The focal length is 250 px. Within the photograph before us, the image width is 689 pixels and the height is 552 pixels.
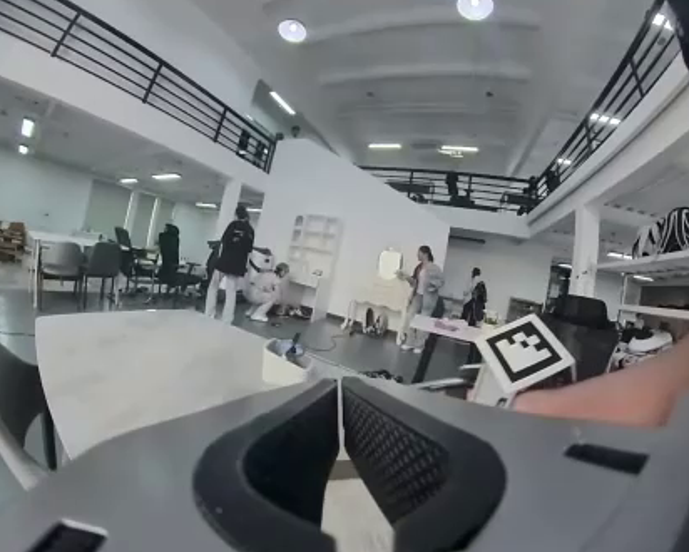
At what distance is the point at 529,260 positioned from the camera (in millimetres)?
5242

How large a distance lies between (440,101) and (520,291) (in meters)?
5.188

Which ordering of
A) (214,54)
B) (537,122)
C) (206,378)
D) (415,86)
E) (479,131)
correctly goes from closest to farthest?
(206,378) < (214,54) < (537,122) < (415,86) < (479,131)

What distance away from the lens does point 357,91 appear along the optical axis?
18.925 feet

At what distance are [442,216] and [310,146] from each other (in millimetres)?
3188

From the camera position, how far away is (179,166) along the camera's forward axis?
4.251m

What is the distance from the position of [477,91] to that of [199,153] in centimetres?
633.0

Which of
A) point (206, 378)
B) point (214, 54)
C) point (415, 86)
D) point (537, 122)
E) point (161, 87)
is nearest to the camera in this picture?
point (206, 378)

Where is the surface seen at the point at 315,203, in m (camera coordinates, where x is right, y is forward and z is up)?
(-0.563, 4.703, 1.405)

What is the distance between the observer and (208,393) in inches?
19.95

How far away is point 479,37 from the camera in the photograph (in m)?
3.393

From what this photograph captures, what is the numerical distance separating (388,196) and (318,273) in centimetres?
188.5

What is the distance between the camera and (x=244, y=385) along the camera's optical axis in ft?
1.930

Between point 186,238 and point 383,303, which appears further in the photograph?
point 186,238

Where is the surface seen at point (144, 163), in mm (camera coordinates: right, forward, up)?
(-4239, 4123, 2309)

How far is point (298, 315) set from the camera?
4288 millimetres

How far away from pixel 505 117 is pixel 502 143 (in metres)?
1.141

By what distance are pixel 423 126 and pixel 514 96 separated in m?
2.708

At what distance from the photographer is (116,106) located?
215.6 cm

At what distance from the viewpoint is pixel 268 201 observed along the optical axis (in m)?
5.097

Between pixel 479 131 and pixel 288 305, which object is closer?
pixel 288 305

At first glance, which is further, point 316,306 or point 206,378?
point 316,306

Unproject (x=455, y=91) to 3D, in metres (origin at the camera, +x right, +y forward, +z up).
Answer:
(2.811, 4.991, 4.494)
